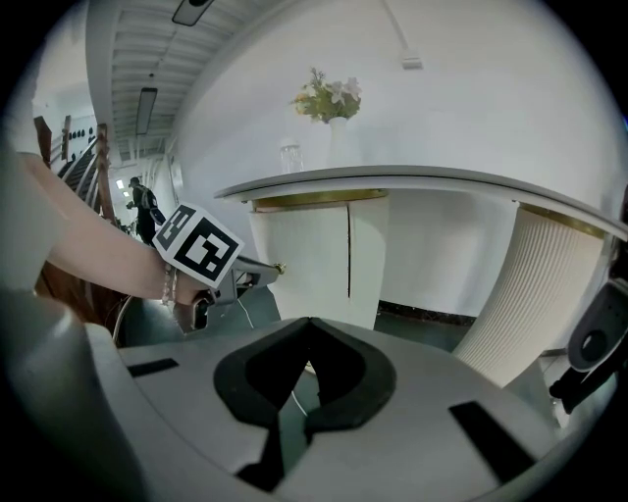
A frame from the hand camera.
Do you think pixel column 301, row 252 or pixel column 398, row 296 is closer to the camera? -> pixel column 301, row 252
Which is further into the scene, pixel column 361, row 149 or the drawer at column 315, row 256? -> pixel column 361, row 149
From the camera's point of view, is pixel column 316, row 231 or pixel column 368, row 133 farther away? -> pixel column 368, row 133
How far from the camera would you say pixel column 246, row 130 is (mm)? Number only. -> 893
So how far away from us is pixel column 334, row 278 in this picture (mm)? Number only. -> 323
how far away is the drawer at column 315, row 256 from pixel column 246, row 130
(in mm) Number only. -> 1194
What's the 3D distance pixel column 368, row 133 to pixel column 301, row 252 (mm)? Number only. -> 649
